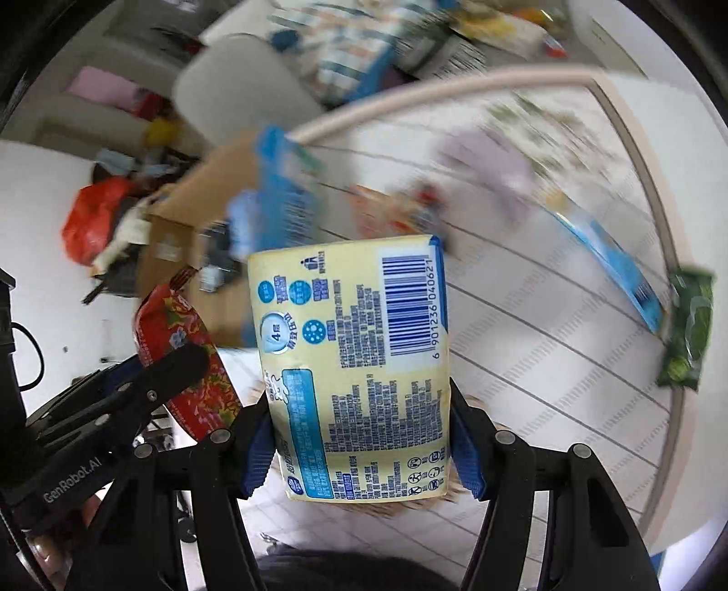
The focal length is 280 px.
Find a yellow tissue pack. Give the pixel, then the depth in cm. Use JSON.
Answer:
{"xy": [355, 363], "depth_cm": 8.3}

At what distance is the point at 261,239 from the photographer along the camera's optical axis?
0.229 m

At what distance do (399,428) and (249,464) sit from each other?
0.155 feet

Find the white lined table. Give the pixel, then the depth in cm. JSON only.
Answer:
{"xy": [546, 363], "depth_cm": 21.1}

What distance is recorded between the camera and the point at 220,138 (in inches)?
27.54

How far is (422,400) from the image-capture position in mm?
82

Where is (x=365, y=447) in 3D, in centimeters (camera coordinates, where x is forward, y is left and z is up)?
(8.5, -0.1, -4.6)

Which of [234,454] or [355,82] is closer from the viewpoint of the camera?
[234,454]

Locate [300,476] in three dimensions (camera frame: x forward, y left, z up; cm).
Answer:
(9.0, 2.3, -6.3)

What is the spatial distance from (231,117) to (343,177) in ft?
2.085

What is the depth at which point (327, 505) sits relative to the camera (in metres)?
0.300

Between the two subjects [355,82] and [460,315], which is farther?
[355,82]

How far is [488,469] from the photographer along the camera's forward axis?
6.1 cm

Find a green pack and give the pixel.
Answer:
(686, 328)

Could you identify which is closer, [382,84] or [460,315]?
[460,315]

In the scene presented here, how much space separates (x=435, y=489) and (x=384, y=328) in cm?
6.6

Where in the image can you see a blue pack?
(614,263)

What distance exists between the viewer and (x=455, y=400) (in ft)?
0.296

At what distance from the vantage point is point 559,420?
19.8 cm

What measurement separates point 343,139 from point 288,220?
16.1 centimetres

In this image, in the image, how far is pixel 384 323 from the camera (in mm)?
81
